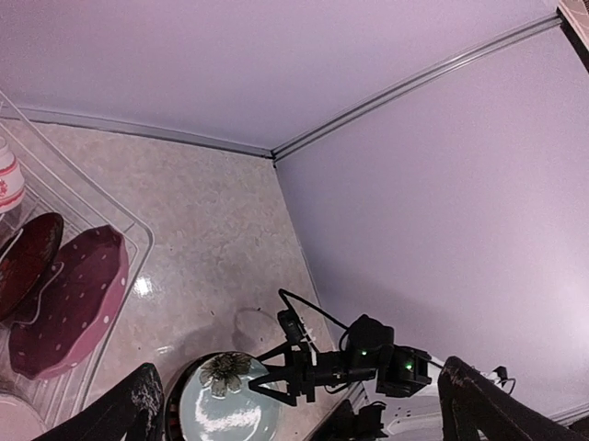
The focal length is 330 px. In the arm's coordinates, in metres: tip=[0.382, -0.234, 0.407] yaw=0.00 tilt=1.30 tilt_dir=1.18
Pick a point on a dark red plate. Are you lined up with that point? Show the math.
Dark red plate: at (29, 257)
Where the gripper would land if lowered straight down: (40, 379)
Offset right in the picture ≈ -0.065 m
Offset up in the picture ≈ 0.115 m
Picture right, in the arm's axes = (cos(yaw), sin(yaw)) = (cos(0.00), sin(0.00)) = (1.000, 0.000)
Picture up, in the arm's axes = (-sin(yaw), cos(yaw)) = (0.000, 1.000)
Move = offset right · picture right + offset up · picture up = -0.065 · (1.000, 0.000) + 0.115 · (0.000, 1.000) = (-0.065, 0.115) m
New position = tip + move = (0.382, -0.234) + (-0.065, 0.115) = (0.317, -0.119) m
Distance to move = √((-0.065)² + 0.115²) = 0.132 m
Lined up (within 0.02 m)? 0.132 ≥ 0.02, so no
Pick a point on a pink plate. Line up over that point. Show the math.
Pink plate: at (80, 302)
Where the gripper would land if lowered straight down: (40, 379)
Offset right in the picture ≈ -0.003 m
Offset up in the picture ≈ 0.080 m
Picture right, in the arm's axes = (cos(yaw), sin(yaw)) = (cos(0.00), sin(0.00)) = (1.000, 0.000)
Picture up, in the arm's axes = (-sin(yaw), cos(yaw)) = (0.000, 1.000)
Move = offset right · picture right + offset up · picture up = -0.003 · (1.000, 0.000) + 0.080 · (0.000, 1.000) = (-0.003, 0.080) m
New position = tip + move = (0.382, -0.234) + (-0.003, 0.080) = (0.379, -0.154) m
Distance to move = √((-0.003)² + 0.080²) = 0.080 m
Lined up before moving (within 0.02 m)? 0.080 ≥ 0.02, so no
